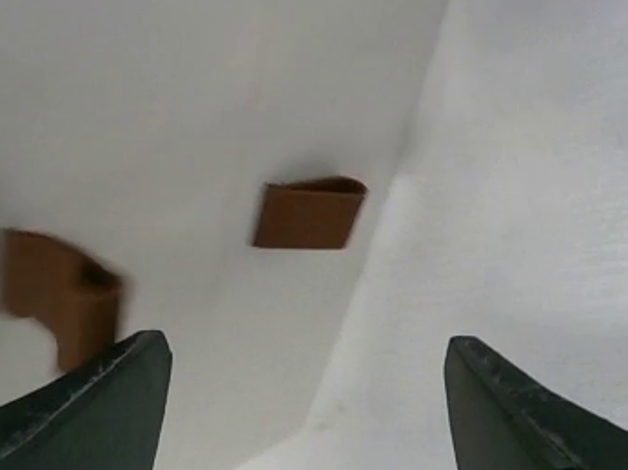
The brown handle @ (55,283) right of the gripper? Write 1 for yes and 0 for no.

0

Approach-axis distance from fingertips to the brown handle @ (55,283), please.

Still 8 millimeters.

